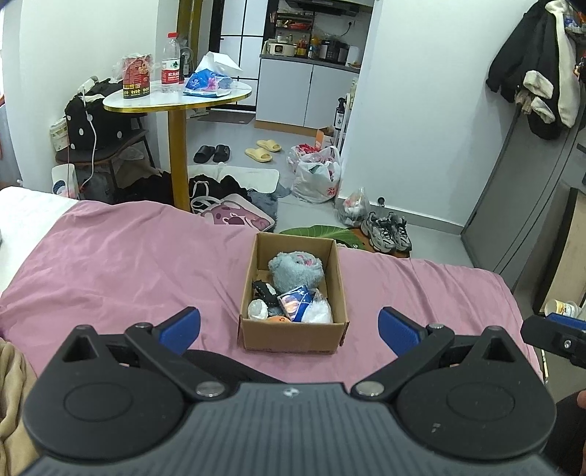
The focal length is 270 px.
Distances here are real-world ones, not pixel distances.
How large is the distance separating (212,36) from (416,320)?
3.16 metres

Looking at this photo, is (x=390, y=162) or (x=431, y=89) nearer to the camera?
(x=431, y=89)

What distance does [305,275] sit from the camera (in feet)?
1.50

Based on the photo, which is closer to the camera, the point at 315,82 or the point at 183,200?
the point at 183,200

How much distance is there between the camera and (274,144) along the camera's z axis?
2063 mm

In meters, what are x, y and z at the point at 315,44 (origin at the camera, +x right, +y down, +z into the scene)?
(0.246, -1.918, 2.098)

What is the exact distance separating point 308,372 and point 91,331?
0.37 m

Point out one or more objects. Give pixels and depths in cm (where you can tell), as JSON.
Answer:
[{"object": "white ball", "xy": [257, 309], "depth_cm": 39.9}, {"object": "fluffy grey-blue plush", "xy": [296, 270], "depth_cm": 45.9}, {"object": "clear bag", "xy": [317, 312]}, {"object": "grey cabinet", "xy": [523, 205]}, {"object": "pink bed sheet", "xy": [109, 263], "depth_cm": 49.1}, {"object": "orange ball", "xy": [278, 319]}]

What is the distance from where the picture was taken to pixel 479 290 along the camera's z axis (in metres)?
0.55

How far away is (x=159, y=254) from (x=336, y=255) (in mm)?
364

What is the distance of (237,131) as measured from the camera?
2354mm

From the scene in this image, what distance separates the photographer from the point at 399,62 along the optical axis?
101.3 cm

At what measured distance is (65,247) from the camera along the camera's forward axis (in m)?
0.49

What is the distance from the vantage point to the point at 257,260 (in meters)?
0.51

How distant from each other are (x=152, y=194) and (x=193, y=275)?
34.89 inches

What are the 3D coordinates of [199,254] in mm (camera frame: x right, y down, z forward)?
(-189, 22, 551)

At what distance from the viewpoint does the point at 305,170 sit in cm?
144.7

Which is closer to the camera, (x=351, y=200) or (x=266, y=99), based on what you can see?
(x=351, y=200)
